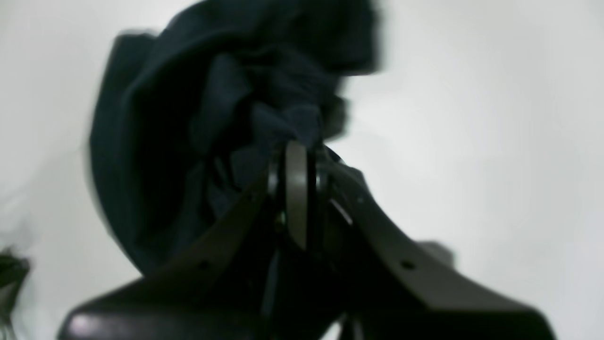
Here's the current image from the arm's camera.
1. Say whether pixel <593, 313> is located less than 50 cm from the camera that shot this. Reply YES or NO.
YES
